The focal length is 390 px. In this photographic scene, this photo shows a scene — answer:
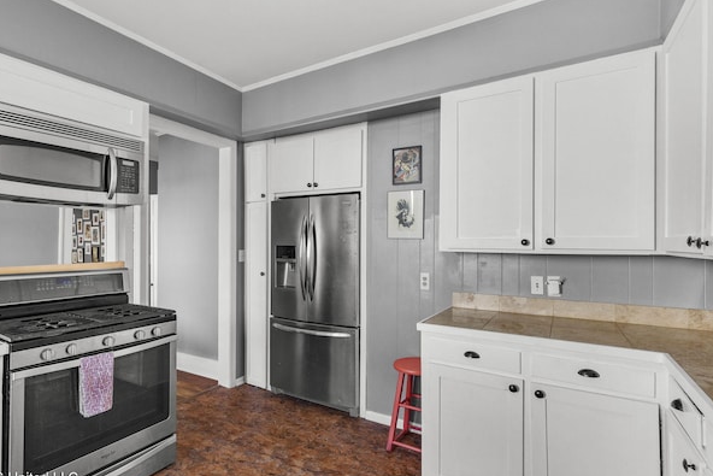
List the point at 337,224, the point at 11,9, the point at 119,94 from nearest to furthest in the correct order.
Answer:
the point at 11,9, the point at 119,94, the point at 337,224

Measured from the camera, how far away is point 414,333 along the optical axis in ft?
9.09

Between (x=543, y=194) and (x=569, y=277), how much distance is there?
1.82 ft

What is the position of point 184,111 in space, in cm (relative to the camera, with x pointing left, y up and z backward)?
(127, 94, -292)

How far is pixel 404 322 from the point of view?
110 inches

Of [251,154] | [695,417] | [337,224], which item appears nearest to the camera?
[695,417]

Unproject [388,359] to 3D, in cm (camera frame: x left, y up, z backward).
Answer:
(-24, -90, -286)

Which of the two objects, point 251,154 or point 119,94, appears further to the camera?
point 251,154

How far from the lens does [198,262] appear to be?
13.1 feet

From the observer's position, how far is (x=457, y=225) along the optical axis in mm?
2300

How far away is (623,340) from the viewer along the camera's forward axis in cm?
172

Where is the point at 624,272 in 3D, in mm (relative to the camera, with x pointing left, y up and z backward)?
(-1457, -191, -2116)

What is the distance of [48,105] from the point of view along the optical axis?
2.09m

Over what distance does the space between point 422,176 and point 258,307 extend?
74.5 inches

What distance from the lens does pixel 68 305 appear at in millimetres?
2140

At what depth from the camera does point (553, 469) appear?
1.71 metres

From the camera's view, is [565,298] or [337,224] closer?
[565,298]

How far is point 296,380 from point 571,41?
2.96 m

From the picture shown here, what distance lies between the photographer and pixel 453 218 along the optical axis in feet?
7.59

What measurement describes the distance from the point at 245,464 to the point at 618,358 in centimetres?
209

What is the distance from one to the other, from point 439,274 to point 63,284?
2.24m

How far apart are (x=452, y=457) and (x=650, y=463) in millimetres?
839

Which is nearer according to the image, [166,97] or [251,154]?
[166,97]
